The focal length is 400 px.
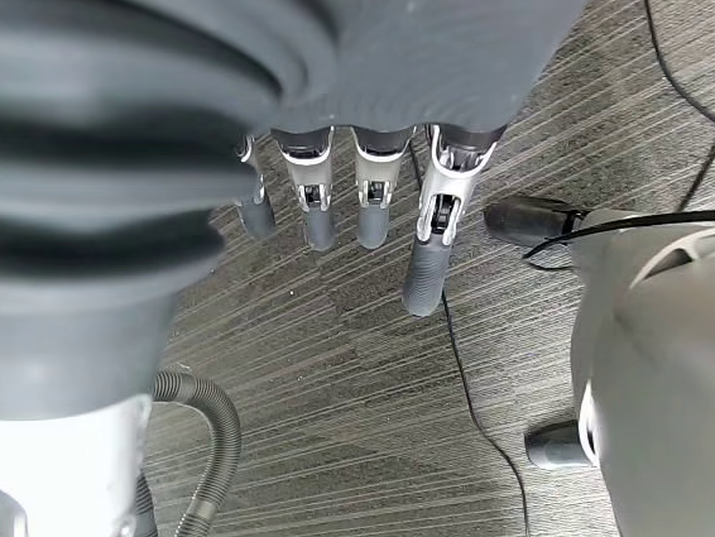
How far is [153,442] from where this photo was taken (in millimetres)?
889

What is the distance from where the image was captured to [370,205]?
0.185 metres

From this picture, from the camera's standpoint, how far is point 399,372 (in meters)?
0.677

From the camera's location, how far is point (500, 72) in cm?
7.9

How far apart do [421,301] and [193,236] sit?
11.7 cm

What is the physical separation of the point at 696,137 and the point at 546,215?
0.181m

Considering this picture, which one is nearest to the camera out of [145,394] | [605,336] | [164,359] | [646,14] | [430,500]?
[145,394]

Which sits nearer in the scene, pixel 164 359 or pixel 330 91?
pixel 330 91

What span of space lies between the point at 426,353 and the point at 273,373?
12.14 inches

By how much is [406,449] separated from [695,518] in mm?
640

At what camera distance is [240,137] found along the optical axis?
64mm

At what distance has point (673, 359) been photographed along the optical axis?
138 mm

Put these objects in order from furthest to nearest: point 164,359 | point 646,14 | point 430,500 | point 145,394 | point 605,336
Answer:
point 164,359 → point 430,500 → point 646,14 → point 605,336 → point 145,394

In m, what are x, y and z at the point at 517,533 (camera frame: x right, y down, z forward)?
(0.270, 0.449, 0.655)

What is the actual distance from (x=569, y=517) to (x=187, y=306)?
781 millimetres

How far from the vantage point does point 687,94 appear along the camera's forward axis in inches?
19.45

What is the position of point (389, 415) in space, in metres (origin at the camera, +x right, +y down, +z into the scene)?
(0.058, 0.264, 0.697)

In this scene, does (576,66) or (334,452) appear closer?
(576,66)

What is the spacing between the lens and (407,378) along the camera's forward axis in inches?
26.54

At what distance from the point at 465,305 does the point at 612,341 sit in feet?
1.470

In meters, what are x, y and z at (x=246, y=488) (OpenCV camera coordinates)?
(-0.244, 0.487, 0.839)

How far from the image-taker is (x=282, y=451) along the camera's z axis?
791 mm
